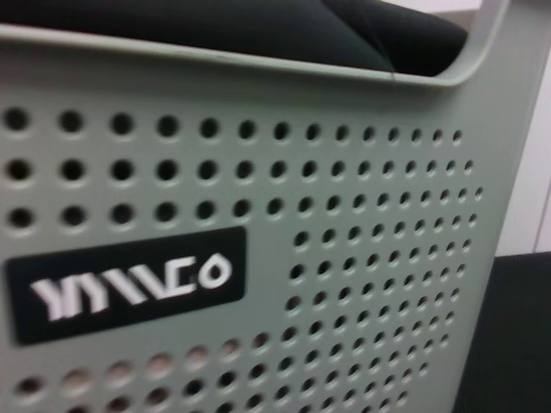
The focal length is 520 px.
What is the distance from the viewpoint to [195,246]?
0.433ft

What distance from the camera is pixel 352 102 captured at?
0.146 meters

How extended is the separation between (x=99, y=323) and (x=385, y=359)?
0.110 meters

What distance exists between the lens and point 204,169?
12.9 centimetres

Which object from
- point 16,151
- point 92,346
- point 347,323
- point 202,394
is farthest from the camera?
point 347,323

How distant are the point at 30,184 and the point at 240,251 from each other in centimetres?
5.5

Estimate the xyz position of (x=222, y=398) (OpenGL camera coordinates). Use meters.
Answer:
(-0.014, -0.054, -0.151)

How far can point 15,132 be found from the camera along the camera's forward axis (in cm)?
10.3

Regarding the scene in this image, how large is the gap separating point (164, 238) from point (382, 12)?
89 mm

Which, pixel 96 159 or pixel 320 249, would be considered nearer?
pixel 96 159

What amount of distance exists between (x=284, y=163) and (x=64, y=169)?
55 mm

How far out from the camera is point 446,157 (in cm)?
17.7

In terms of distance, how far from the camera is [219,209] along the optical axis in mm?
133

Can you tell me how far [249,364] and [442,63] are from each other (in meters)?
0.111

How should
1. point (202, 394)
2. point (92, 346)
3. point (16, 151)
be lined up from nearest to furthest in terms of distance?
point (16, 151)
point (92, 346)
point (202, 394)

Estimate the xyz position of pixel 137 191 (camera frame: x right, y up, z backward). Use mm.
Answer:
(-30, 4, -120)

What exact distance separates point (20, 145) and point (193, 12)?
4.5 cm

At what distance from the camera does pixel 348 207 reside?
0.158 meters

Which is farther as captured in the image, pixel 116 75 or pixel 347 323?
pixel 347 323

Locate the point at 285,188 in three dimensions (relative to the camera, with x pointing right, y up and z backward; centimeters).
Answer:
(0.4, 0.6, -14.2)

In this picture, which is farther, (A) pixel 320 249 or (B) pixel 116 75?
(A) pixel 320 249

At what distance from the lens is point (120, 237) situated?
0.121 metres

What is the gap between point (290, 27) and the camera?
0.124 metres
